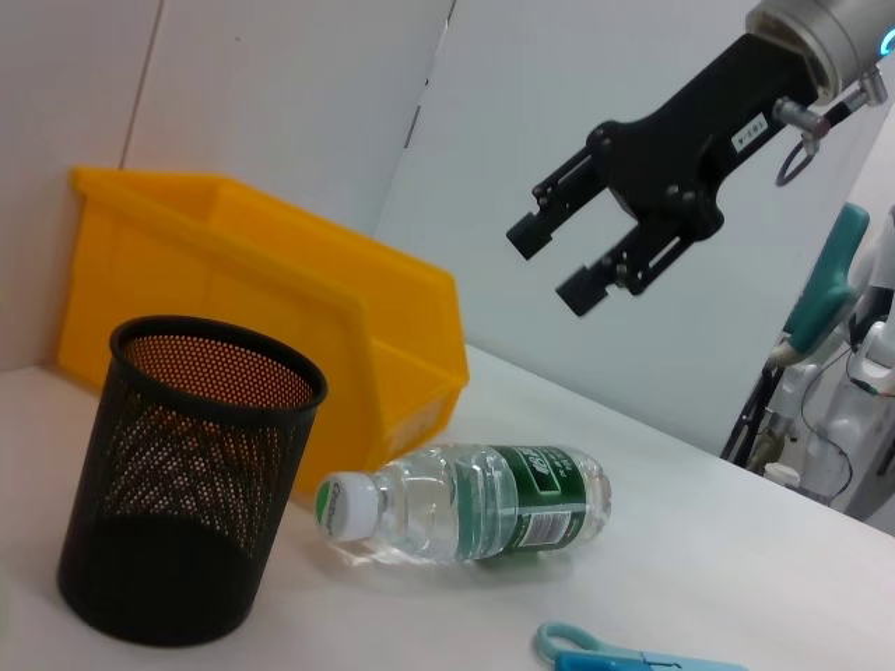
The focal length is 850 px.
Question: Which item is bigger in physical size, the bottle cap at x=346, y=506 or the pen holder at x=210, y=404?
Answer: pen holder

Question: Looking from the pen holder at x=210, y=404 in the image, is the bottle cap at x=346, y=506 up or down?
Answer: down

Question: Going by the photo, to move the pen holder at x=210, y=404 to where the bottle cap at x=346, y=506 is, would you go right or left?
Answer: right

